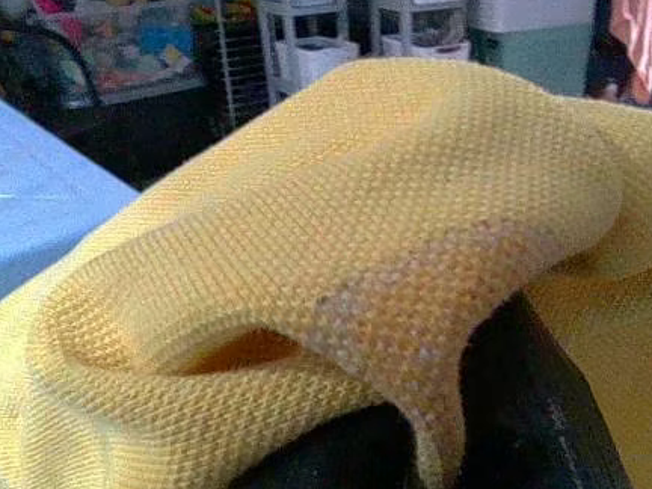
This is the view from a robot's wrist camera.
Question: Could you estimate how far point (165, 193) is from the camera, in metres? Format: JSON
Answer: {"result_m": 0.102}

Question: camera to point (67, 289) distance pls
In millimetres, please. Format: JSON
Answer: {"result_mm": 70}

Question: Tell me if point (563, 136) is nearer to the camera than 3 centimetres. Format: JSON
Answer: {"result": false}

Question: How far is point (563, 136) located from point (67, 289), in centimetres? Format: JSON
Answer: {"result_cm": 5.8}

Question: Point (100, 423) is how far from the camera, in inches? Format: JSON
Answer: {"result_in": 2.6}

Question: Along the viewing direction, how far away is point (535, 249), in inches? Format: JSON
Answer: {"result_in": 2.4}

